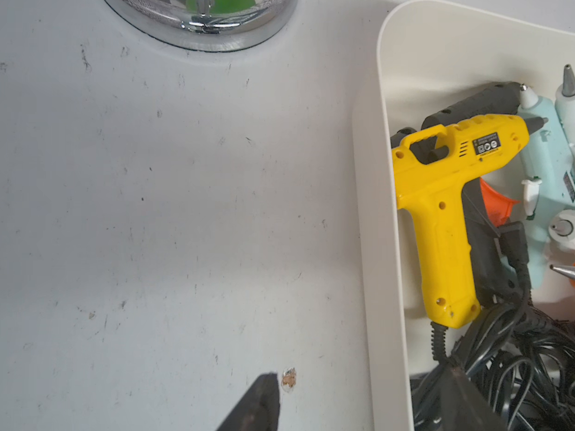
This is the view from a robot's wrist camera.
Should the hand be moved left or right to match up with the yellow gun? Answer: right
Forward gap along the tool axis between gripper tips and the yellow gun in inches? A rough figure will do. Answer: 6 in
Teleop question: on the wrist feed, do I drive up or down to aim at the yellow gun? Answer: up
